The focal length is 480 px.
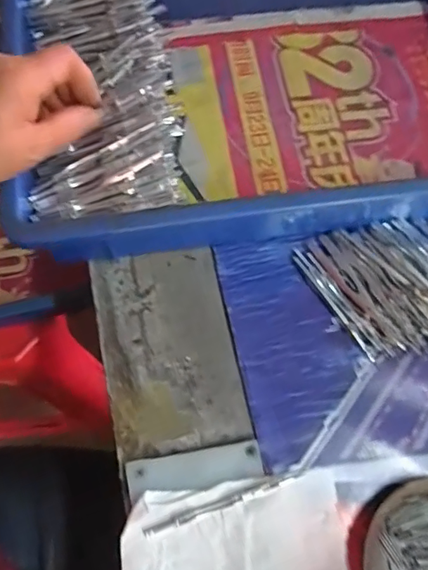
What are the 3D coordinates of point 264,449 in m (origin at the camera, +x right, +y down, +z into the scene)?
(0.036, 0.120, 0.348)

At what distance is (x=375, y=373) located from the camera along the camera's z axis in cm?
37.1

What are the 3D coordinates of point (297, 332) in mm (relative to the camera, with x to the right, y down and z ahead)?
(66, 38, 384)

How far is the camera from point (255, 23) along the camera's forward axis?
0.503m

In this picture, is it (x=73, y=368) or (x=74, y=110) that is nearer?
(x=74, y=110)

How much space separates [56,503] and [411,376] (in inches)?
12.47

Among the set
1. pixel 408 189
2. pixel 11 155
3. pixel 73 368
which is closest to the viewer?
pixel 11 155

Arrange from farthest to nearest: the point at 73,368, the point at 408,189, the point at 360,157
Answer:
the point at 73,368 → the point at 360,157 → the point at 408,189

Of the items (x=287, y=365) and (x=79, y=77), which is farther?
(x=287, y=365)

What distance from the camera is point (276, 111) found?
458mm

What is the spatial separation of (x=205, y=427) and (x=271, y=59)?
0.360 m

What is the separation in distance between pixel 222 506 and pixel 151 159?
24.4cm

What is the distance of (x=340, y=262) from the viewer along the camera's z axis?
15.70 inches

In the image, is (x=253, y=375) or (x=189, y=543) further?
(x=253, y=375)

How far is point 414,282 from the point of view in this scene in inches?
15.08

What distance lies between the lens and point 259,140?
0.447 m

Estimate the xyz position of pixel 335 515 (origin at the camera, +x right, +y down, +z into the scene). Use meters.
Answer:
(0.084, 0.159, 0.330)

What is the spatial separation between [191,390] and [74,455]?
183 millimetres

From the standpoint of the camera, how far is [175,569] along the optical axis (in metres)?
0.309

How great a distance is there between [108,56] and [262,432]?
0.315 metres

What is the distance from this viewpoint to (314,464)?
0.345 meters

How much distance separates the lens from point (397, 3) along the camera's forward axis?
1.692 feet

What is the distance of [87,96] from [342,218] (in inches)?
8.70
